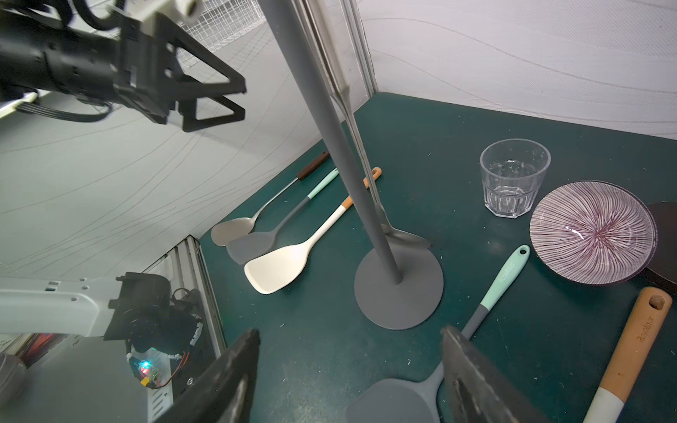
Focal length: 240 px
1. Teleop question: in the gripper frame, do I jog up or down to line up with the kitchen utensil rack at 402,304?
down
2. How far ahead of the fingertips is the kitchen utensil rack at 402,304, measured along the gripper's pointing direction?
around 19.5 cm
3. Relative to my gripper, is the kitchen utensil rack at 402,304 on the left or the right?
right
